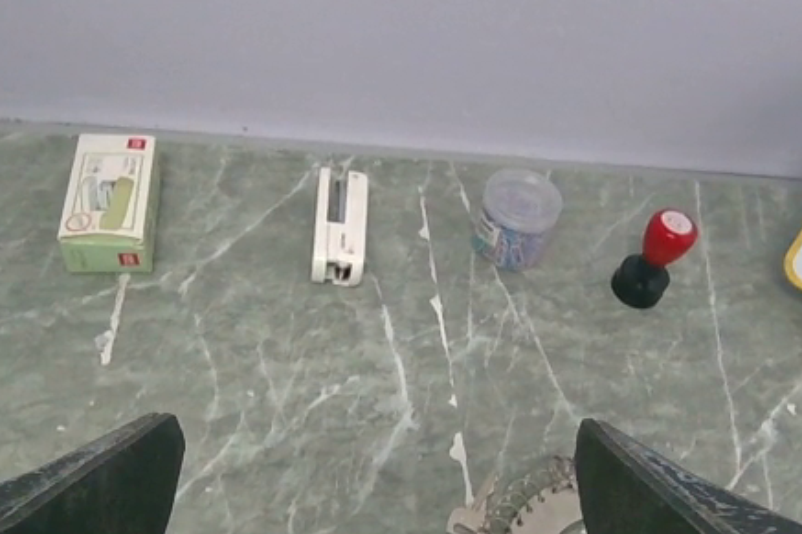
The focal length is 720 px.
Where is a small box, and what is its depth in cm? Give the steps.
Pixel: (111, 202)
Edges: (65, 203), (156, 203)
Apparent size = 156 - 65 = 91 px
Actual size: about 5.9 cm
Depth = focal length * actual size / apparent size = 720 * 5.9 / 91 = 46.7 cm
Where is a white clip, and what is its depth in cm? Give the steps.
Pixel: (340, 222)
Edges: (316, 225), (366, 230)
Apparent size = sqrt((366 - 316)^2 + (230 - 225)^2) = 50 px
Actual size: about 3.6 cm
Depth = focal length * actual size / apparent size = 720 * 3.6 / 50 = 51.8 cm
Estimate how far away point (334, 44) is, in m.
0.572
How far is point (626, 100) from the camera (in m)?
0.642
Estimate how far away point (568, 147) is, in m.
0.680
